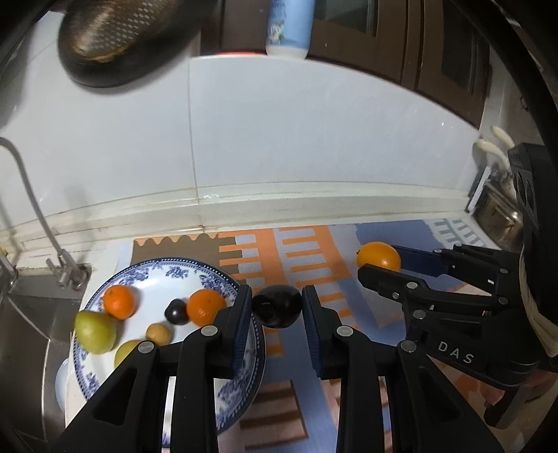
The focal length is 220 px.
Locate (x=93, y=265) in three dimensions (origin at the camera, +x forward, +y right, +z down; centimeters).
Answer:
(23.7, -27.8, 4.4)

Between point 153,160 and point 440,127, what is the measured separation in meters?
0.508

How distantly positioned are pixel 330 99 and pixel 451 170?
1.239 feet

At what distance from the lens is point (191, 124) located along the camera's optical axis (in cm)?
22.8

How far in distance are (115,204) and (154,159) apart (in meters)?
0.104

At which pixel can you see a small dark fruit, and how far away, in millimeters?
(176, 311), 183 millimeters

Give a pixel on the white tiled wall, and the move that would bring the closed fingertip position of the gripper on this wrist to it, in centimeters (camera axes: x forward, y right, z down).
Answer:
[279,139], offset (13.8, 0.5, -16.6)

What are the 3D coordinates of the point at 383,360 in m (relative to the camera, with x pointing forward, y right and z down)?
(0.063, 0.040, 0.046)

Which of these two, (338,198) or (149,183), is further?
(338,198)

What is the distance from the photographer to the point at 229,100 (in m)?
0.219

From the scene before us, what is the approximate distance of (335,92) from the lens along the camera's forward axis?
234mm

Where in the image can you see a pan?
(115,38)

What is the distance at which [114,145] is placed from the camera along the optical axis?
209 mm

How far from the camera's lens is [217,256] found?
27.3cm

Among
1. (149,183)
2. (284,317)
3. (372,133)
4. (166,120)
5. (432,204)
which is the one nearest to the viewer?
(284,317)

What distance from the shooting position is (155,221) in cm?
28.8

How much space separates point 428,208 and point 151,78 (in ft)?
1.882

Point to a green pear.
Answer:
(93, 331)

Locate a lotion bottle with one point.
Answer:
(287, 28)

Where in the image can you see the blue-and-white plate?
(153,268)

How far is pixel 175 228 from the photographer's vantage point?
0.304 metres

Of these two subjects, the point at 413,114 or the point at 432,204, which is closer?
the point at 413,114

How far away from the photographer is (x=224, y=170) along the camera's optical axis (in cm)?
28.2
